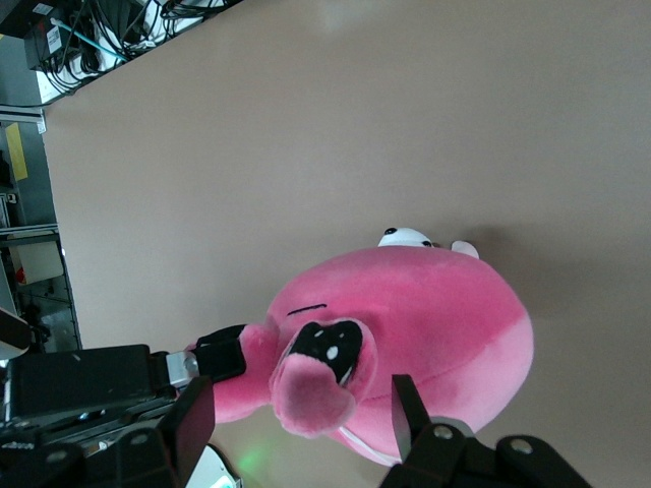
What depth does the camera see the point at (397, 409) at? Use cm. about 13.9 cm
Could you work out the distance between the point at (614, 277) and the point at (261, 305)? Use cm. about 57.6 cm
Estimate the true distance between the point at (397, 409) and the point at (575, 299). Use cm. about 42.4 cm
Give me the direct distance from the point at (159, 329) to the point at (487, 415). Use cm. about 99.1 cm
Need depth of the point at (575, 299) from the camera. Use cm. about 46.6 cm
